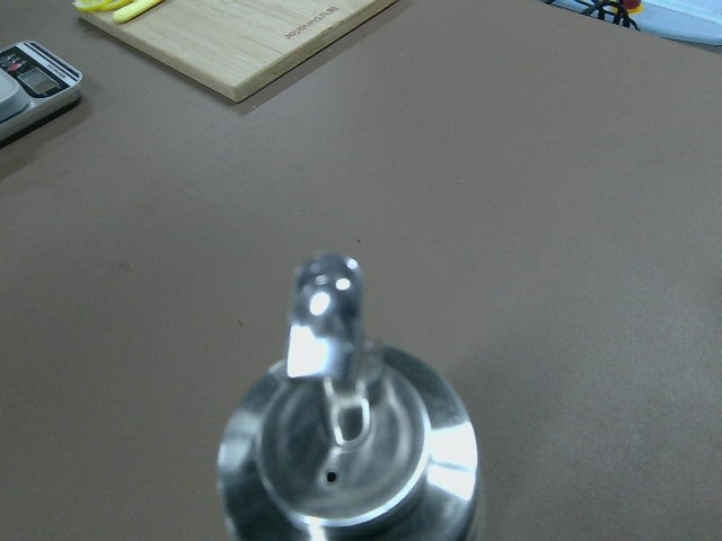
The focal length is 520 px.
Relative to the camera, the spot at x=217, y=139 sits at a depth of 44.7 cm.
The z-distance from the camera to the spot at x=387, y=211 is 37.0 cm.
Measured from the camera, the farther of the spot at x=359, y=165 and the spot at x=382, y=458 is the spot at x=359, y=165.
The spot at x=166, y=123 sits 47.1 cm from the camera.
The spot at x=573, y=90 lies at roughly 43.0 cm from the camera.
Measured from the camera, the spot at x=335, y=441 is 16.6 cm away.
